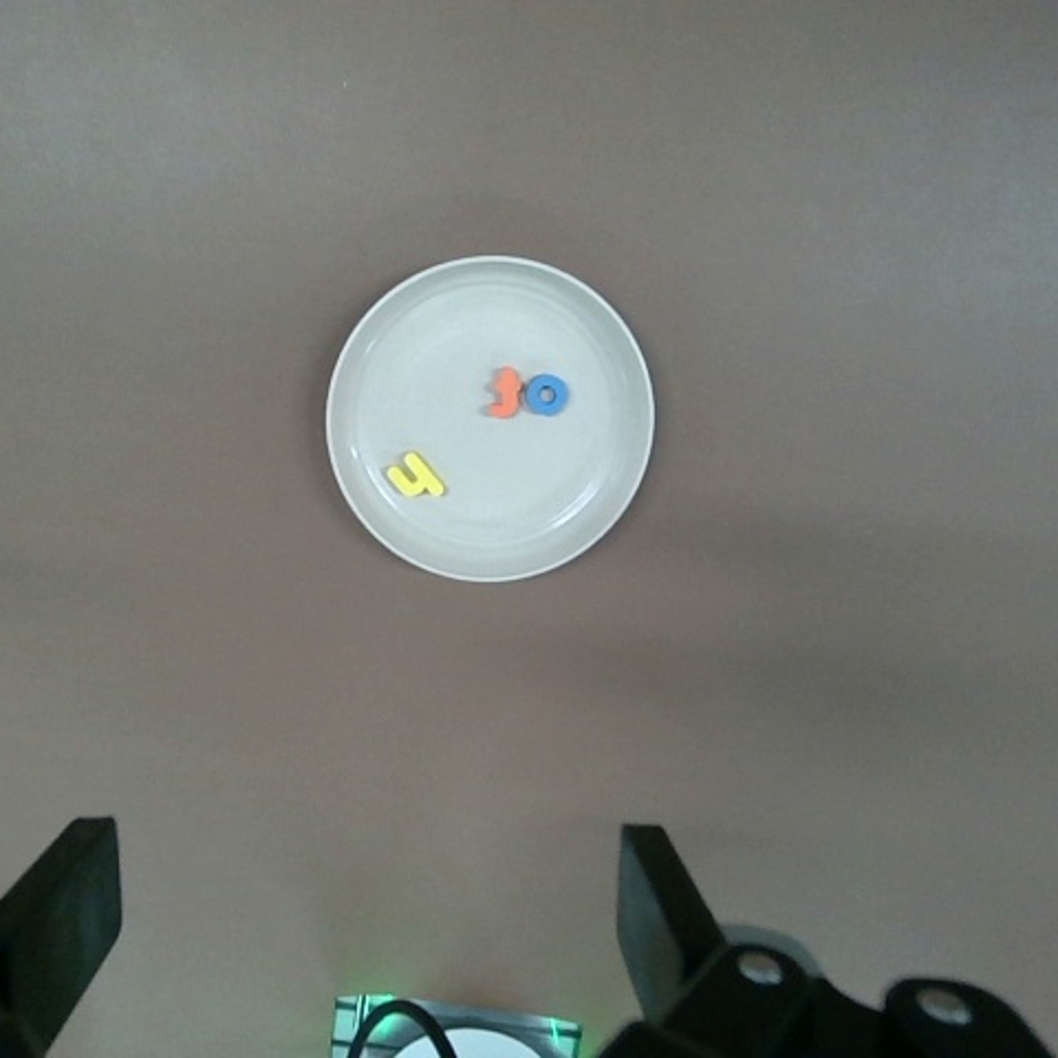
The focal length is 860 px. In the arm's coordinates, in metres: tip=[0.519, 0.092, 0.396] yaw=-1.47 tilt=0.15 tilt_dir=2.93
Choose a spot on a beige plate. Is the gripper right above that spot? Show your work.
Beige plate: at (450, 331)
Going straight down, the gripper lands at: (438, 469)
Gap right in the image ≈ 0.008 m
Gap up in the image ≈ 0.086 m
Image right, in the arm's axes = (cos(yaw), sin(yaw)) = (cos(-1.47), sin(-1.47)) = (0.101, -0.995)
Image up, in the arm's axes = (-sin(yaw), cos(yaw)) = (0.995, 0.101)
Move = gap right × image right + gap up × image up = 0.008 × (0.101, -0.995) + 0.086 × (0.995, 0.101) = (0.086, 0.001) m
Goal = tip + move = (0.519, 0.092) + (0.086, 0.001) = (0.605, 0.093) m
Distance to move = √(0.086² + 0.001²) = 0.086 m
Lined up (within 0.02 m)? 0.086 ≥ 0.02, so no
